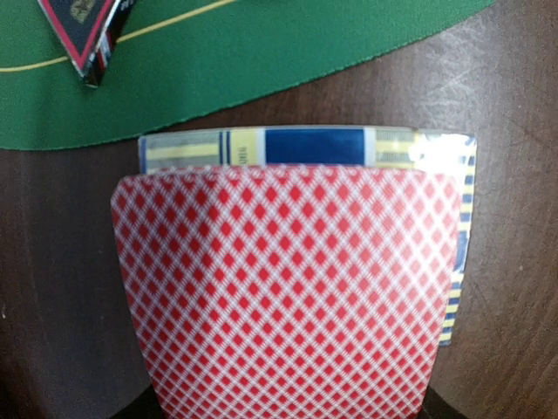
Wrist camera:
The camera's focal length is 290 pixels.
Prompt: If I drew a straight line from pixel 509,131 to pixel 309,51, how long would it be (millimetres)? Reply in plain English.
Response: My estimate is 76 mm.

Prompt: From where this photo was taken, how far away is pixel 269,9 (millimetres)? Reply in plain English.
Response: Approximately 76 mm.

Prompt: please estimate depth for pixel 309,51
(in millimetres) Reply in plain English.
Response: Depth: 79 mm.

